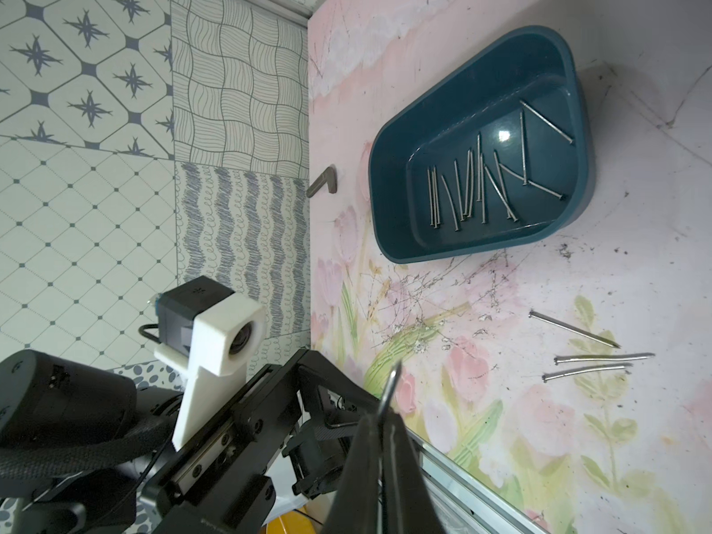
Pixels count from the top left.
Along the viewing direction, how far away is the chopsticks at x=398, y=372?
chopsticks not visible
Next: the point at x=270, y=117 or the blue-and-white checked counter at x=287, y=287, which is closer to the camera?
not in the image
Tell me the distance between the camera and the pale pink tulip-print counter at x=694, y=207.
7.7 in
If you stretched a string from the point at x=548, y=166 straight to the point at x=238, y=289, how long would it be?
23.8 in
